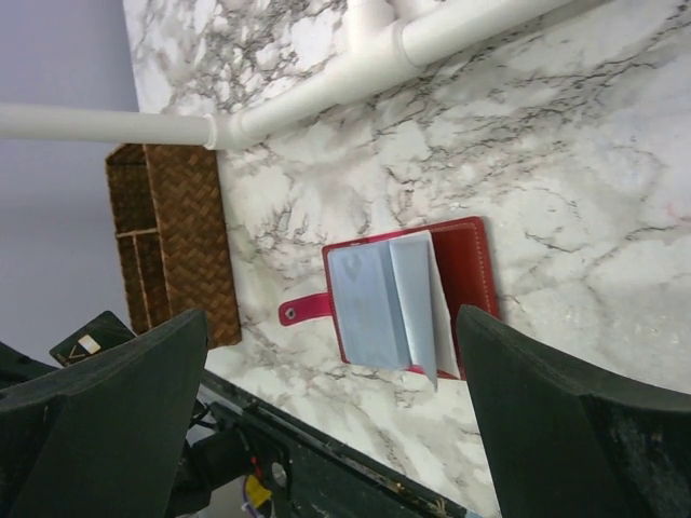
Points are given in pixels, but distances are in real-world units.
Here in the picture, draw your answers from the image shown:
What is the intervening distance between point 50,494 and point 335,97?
0.278 meters

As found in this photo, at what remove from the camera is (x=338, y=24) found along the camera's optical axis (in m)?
0.318

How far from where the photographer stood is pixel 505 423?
0.104 m

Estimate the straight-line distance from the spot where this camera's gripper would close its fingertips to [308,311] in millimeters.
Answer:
227

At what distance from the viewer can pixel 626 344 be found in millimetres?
207

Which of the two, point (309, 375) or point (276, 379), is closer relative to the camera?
point (309, 375)

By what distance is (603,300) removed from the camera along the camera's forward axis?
0.212 metres

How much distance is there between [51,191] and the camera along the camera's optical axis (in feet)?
2.103

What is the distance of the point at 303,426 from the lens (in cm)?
45.3

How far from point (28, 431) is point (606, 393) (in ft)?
0.309

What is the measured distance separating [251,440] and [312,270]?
278mm

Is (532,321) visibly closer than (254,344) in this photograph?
Yes

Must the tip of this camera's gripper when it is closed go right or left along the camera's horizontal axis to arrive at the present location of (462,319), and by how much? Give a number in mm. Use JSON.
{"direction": "right", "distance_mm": 44}

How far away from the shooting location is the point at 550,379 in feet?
0.269

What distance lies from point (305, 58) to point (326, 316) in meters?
0.223

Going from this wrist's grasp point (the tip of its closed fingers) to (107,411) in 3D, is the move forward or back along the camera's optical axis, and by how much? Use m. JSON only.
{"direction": "back", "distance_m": 0.063}

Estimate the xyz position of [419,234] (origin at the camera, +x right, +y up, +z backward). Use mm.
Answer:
(43, 16, -259)

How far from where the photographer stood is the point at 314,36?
1.113ft

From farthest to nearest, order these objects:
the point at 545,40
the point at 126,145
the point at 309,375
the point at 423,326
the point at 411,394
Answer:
the point at 126,145 → the point at 309,375 → the point at 411,394 → the point at 423,326 → the point at 545,40

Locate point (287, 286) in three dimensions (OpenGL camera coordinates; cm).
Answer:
(-6.1, -2.5, -42.8)

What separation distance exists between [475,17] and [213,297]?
1.308 ft

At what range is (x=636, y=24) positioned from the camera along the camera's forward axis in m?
0.184

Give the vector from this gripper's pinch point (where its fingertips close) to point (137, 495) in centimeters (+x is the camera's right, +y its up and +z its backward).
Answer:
(-4.3, -3.5, 5.2)

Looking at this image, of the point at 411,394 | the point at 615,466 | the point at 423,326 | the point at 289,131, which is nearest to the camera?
the point at 615,466

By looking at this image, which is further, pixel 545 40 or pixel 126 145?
pixel 126 145

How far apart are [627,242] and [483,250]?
0.075m

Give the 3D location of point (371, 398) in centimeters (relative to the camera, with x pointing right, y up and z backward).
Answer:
(2.0, -11.7, -36.0)
